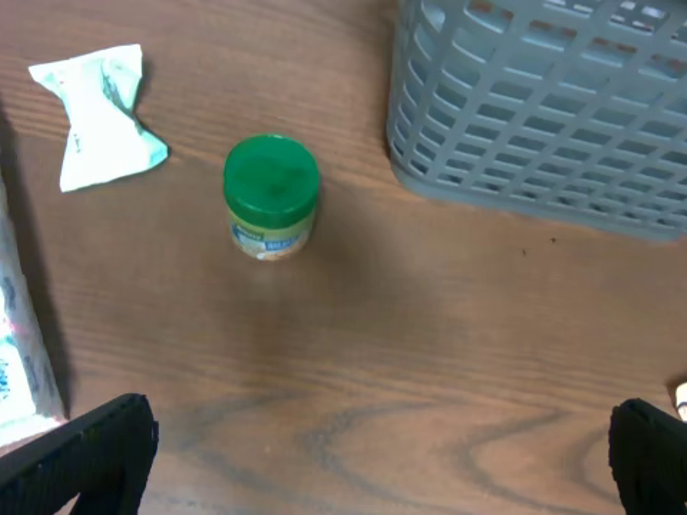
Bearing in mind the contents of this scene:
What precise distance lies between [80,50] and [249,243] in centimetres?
25.9

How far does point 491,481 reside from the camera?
34.2 centimetres

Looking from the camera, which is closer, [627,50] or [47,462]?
[47,462]

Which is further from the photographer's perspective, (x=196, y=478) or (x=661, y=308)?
(x=661, y=308)

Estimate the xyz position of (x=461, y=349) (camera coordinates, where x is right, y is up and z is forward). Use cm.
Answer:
(9.9, -7.7, 38.0)

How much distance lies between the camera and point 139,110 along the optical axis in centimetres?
42.7

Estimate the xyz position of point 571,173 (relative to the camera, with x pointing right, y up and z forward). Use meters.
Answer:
(0.181, 0.067, 0.354)

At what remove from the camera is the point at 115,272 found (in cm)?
36.5

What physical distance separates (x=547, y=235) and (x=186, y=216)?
0.331 metres

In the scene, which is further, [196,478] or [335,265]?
[335,265]

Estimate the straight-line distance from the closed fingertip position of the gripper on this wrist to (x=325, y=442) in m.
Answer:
0.263

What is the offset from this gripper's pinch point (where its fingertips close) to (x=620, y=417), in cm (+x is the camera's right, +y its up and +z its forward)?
(4.8, 0.2, -0.8)

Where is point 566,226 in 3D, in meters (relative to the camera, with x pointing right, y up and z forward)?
(0.224, 0.031, 0.449)

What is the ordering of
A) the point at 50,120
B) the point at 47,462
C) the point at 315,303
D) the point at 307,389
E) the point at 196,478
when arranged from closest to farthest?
the point at 47,462 → the point at 196,478 → the point at 307,389 → the point at 315,303 → the point at 50,120

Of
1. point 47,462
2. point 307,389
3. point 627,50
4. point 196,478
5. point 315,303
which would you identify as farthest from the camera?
point 315,303

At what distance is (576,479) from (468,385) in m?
0.111

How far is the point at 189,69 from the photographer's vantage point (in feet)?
1.491

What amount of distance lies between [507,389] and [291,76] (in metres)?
0.360

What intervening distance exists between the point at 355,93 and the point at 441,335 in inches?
10.23

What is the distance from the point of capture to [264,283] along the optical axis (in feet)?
1.242

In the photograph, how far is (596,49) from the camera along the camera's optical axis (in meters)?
0.246

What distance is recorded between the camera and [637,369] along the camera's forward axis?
0.397m

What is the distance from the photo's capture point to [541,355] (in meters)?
0.389

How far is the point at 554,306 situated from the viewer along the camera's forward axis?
0.410 meters

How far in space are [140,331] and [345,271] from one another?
161mm

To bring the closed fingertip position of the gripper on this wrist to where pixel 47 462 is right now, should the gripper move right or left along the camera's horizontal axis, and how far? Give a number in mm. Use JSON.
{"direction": "left", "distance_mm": 51}

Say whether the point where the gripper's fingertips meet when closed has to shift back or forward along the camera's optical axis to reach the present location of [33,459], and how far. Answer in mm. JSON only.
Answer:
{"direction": "back", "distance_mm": 25}
